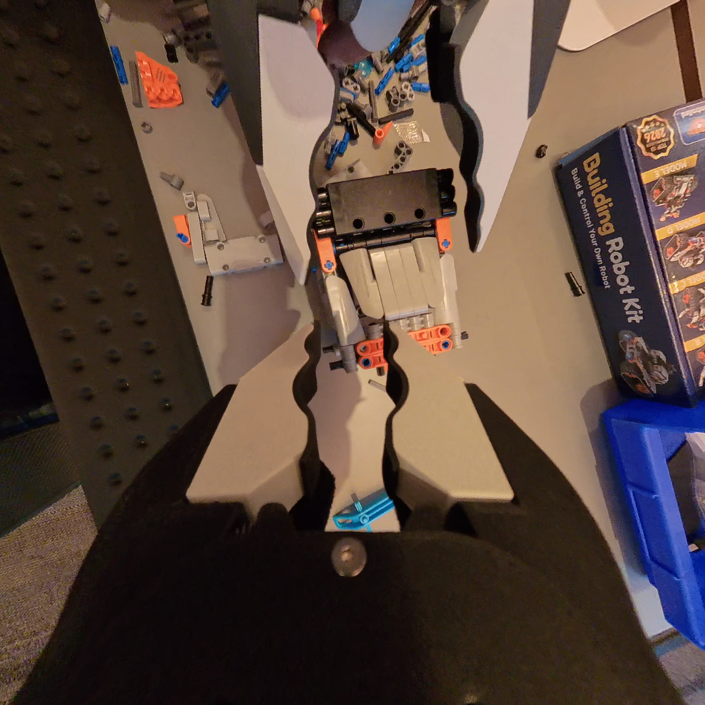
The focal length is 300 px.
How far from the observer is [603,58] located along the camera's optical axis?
27.5 cm

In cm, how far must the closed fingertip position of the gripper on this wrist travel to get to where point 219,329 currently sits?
13.7

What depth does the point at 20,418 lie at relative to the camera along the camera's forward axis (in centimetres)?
32.6

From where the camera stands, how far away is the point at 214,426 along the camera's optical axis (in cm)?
7.8

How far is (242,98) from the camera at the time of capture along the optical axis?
0.100m

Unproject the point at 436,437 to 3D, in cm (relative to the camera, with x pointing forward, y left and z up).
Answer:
(7.6, -2.1, -2.2)

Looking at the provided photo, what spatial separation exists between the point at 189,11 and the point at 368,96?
0.143 meters

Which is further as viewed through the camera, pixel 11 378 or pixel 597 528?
pixel 11 378

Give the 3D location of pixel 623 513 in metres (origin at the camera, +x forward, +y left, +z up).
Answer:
(0.296, -0.271, -0.161)

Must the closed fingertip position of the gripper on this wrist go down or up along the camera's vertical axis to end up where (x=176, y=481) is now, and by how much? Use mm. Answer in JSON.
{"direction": "down", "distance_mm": 43}

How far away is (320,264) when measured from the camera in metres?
0.154

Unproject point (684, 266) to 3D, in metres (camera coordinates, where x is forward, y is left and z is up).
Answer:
(0.225, -0.252, 0.065)

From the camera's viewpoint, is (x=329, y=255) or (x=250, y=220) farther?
(x=250, y=220)

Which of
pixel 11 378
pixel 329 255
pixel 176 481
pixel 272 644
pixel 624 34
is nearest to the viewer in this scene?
pixel 272 644

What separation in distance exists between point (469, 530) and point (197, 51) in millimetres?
345

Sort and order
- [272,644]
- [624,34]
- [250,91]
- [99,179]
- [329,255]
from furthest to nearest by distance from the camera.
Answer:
1. [624,34]
2. [99,179]
3. [329,255]
4. [250,91]
5. [272,644]

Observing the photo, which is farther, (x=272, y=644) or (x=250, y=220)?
(x=250, y=220)

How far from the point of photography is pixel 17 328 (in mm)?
242

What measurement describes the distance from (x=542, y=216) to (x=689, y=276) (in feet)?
0.380

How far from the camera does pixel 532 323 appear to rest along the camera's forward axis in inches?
10.84

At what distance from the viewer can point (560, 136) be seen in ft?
0.893

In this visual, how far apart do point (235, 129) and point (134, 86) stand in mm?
74

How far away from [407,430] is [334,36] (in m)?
0.151

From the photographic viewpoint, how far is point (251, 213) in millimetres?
238

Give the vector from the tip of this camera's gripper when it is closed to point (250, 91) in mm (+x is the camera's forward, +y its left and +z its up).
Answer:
(-54, 35, 72)

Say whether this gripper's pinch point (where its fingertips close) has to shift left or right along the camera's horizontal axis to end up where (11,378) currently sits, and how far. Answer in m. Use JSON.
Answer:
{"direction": "left", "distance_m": 0.290}
